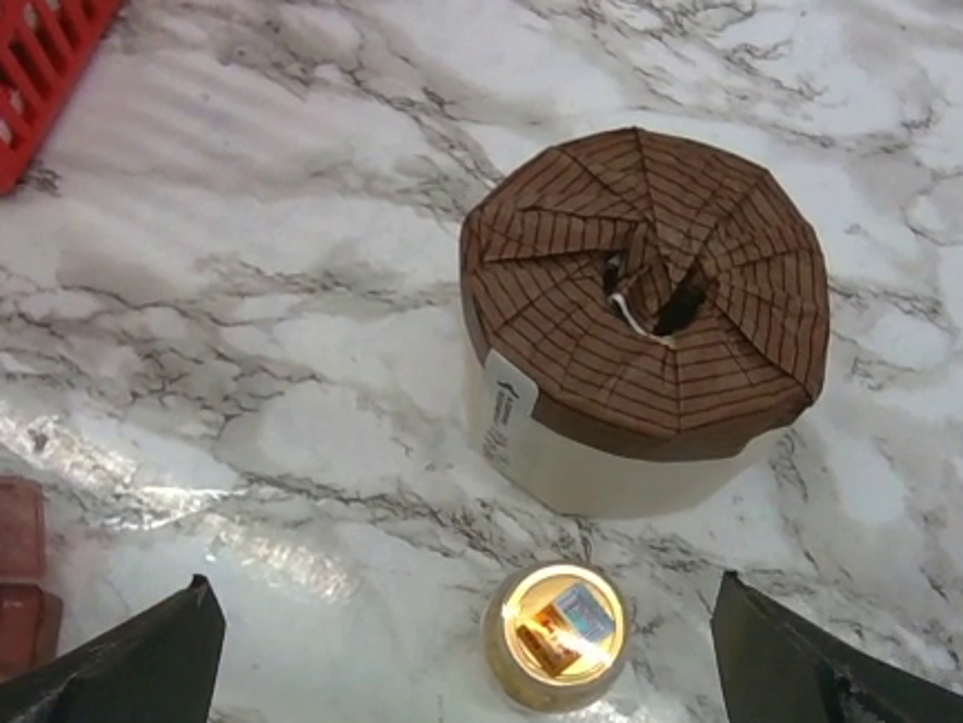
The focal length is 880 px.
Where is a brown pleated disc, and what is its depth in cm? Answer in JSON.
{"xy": [654, 221], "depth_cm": 27.0}
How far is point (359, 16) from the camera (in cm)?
42.5
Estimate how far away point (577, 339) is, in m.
0.267
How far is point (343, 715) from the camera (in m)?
0.342
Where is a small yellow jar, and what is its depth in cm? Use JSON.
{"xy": [554, 621], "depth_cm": 26.0}
